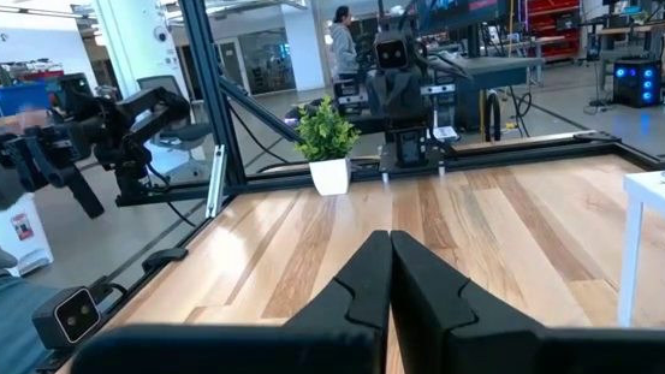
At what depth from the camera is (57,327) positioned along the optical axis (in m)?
0.396

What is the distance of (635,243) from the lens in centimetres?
26.5

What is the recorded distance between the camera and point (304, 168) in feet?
2.784

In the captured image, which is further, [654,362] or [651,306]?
[651,306]

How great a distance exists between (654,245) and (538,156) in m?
0.326

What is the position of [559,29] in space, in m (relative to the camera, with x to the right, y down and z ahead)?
(2.722, -1.885, 4.515)

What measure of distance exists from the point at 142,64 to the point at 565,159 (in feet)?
11.817

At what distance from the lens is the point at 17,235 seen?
276.4 cm

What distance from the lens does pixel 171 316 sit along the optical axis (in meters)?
0.443

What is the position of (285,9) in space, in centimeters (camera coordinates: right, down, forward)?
(-50.4, -193.6, 427.4)

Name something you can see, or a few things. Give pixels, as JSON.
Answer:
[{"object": "person", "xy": [345, 45]}]

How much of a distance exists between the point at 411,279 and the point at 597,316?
34.0cm

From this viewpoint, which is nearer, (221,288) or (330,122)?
(221,288)

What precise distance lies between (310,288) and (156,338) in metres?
0.424

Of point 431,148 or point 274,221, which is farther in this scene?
point 431,148

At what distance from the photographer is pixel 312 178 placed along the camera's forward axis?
0.789 metres

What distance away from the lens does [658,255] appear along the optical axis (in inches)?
15.39

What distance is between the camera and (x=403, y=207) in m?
0.616
